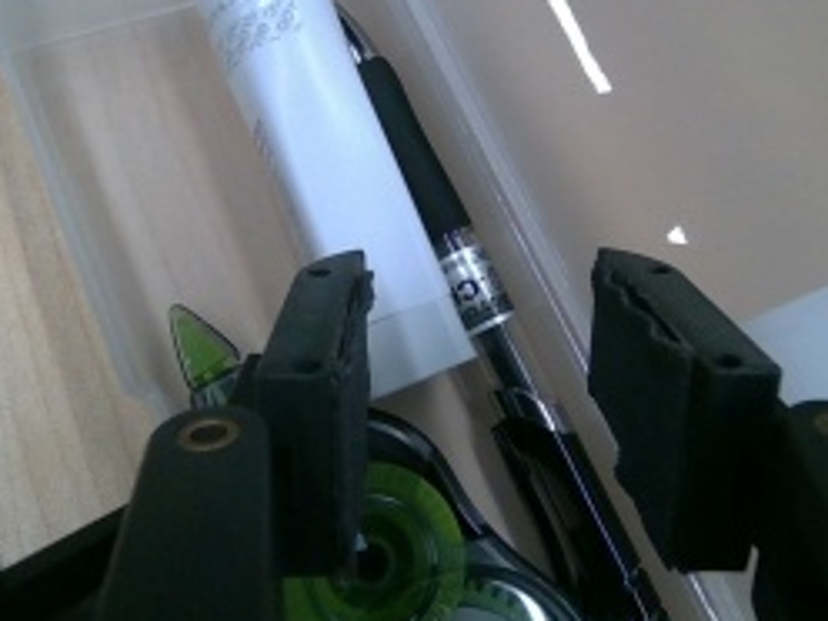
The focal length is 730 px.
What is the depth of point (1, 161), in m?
0.13
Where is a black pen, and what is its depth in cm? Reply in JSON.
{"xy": [449, 242], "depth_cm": 13.7}
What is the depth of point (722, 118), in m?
0.17
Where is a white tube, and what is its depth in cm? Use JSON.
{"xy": [305, 141], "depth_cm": 12.3}
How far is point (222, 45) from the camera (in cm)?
12.8
